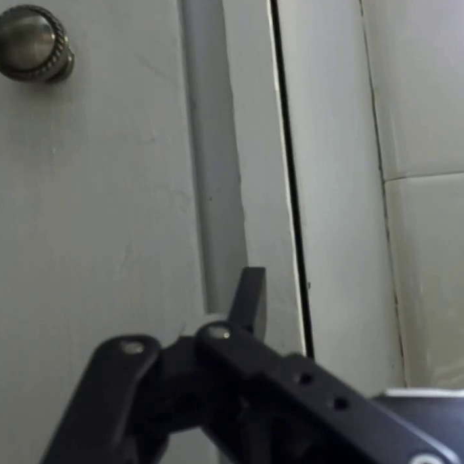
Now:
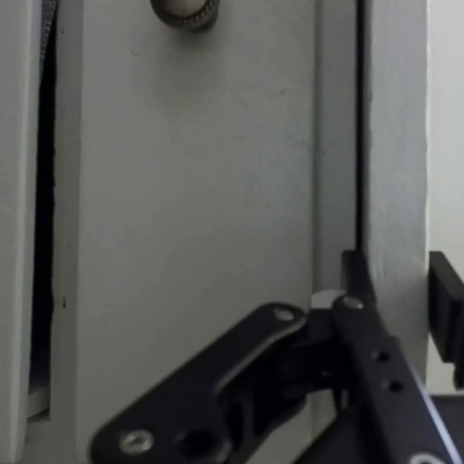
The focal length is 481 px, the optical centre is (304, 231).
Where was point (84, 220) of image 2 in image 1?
out of view
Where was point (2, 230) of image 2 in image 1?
out of view
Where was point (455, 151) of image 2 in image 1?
[345, 184]
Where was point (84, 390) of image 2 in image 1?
out of view
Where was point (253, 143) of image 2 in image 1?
[127, 196]
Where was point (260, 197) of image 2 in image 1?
[140, 255]
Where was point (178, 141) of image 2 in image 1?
[42, 202]
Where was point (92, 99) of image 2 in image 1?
out of view
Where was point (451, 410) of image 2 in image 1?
on the gripper
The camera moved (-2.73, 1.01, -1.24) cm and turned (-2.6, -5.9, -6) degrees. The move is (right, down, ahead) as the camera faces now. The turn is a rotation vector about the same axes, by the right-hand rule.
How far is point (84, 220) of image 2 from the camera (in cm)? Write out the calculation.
Same point in image 1: out of view, so can't triangulate
Depth by eye ≈ 22.6 cm
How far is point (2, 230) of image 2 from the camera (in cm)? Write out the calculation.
Same point in image 1: out of view, so can't triangulate
Depth by eye ≈ 21.9 cm
